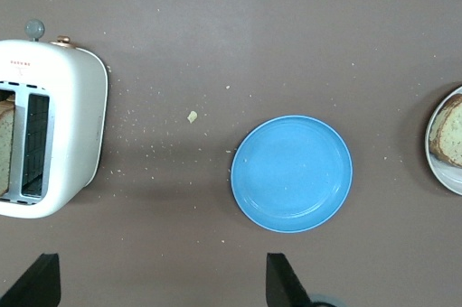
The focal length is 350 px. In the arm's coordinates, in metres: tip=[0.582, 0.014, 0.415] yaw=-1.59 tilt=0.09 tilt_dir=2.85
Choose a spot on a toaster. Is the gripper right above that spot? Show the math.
Toaster: pixel (66, 125)
Spot straight below the gripper: (186, 121)
Gap right in the image ~ -0.140 m
Gap up in the image ~ 0.022 m
Image right, in the arm's axes = (cos(yaw), sin(yaw)) = (cos(-1.59), sin(-1.59)) = (-0.019, -1.000)
Image up, in the arm's axes = (-sin(yaw), cos(yaw)) = (1.000, -0.019)
Move = gap right * image right + gap up * image up = -0.140 * (-0.019, -1.000) + 0.022 * (1.000, -0.019) = (0.025, 0.140) m
Target = tip + move = (0.582, 0.014) + (0.025, 0.140) = (0.607, 0.154) m
Length of the move = sqrt(0.025**2 + 0.140**2) = 0.142 m
Lined up (within 0.02 m)? 0.142 >= 0.02, so no
